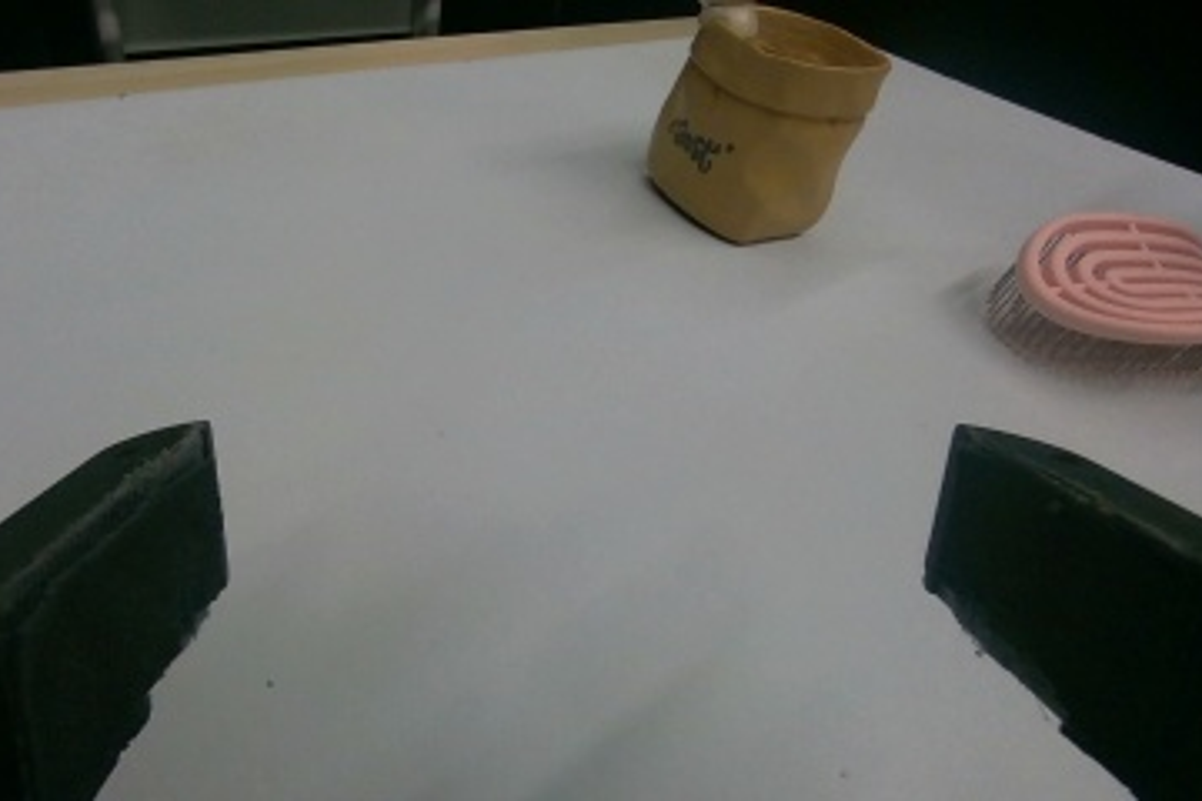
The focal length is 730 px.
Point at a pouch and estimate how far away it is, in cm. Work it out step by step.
Location: (762, 125)
Edges: (673, 87), (842, 160)
Span in the image = √((842 - 673)² + (160 - 87)²) = 184 px
Physical span ≈ 7.6 cm
Distance = focal length · physical span / span in the image = 730 · 7.6 / 184 = 30.2 cm
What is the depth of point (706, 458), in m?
0.219
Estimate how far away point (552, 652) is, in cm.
16.5
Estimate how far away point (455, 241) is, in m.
0.286
